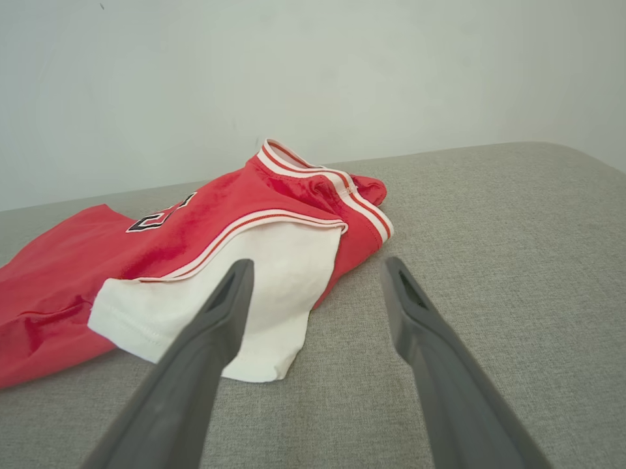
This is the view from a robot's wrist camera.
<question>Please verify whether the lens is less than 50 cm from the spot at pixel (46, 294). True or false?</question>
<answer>True</answer>
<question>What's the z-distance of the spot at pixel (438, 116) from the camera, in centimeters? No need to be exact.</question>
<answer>Approx. 59 cm</answer>
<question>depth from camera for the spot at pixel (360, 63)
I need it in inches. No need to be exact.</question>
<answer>Approx. 22 in</answer>
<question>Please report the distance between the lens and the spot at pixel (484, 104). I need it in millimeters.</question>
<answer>Approx. 570 mm</answer>
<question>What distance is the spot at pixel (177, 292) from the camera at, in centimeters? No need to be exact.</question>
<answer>Approx. 20 cm</answer>
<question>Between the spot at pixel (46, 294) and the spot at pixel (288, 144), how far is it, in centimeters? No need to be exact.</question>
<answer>Approx. 47 cm</answer>
